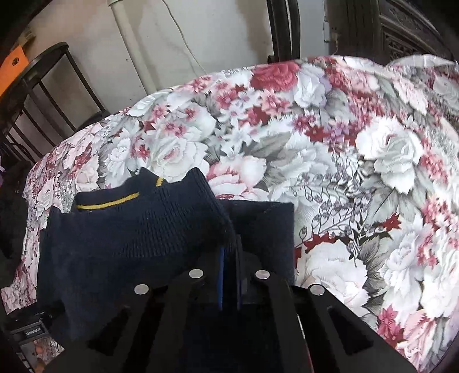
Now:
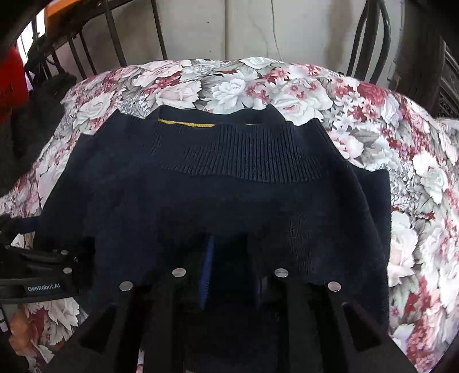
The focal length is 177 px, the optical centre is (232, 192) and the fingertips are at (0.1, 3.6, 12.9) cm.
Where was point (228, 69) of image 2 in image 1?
[117, 130]
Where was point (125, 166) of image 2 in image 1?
[68, 255]
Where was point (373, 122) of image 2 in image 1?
[281, 117]
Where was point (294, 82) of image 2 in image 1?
[167, 120]
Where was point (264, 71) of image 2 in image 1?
[147, 115]
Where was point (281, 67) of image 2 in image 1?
[158, 104]
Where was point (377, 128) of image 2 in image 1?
[287, 125]
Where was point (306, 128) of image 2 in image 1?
[180, 182]
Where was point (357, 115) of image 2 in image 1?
[255, 119]
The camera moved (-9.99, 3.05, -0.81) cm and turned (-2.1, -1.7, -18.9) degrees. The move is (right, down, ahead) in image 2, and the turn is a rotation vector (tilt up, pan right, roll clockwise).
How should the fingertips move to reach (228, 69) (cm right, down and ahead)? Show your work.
Match in image 1: (117, 130)
Lens distortion: too large to triangulate
Depth ≈ 18.6 cm
Right of the camera ≈ -0.5 cm
Down from the camera ≈ -15.7 cm
Offset = (right, down, depth) − fingertips = (-0.5, -15.7, 18.6) − (0.1, 3.6, 12.9) = (-0.6, -19.3, 5.7) cm
Would the fingertips close on that exact spot? no
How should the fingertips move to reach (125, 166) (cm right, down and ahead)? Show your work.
Match in image 1: (68, 255)
Lens distortion: too large to triangulate
Depth ≈ 12.9 cm
Right of the camera ≈ -9.1 cm
Down from the camera ≈ -2.2 cm
Offset = (right, down, depth) − fingertips = (-9.1, -2.2, 12.9) − (0.1, 3.6, 12.9) = (-9.2, -5.8, 0.0) cm
Would the fingertips close on that exact spot? no
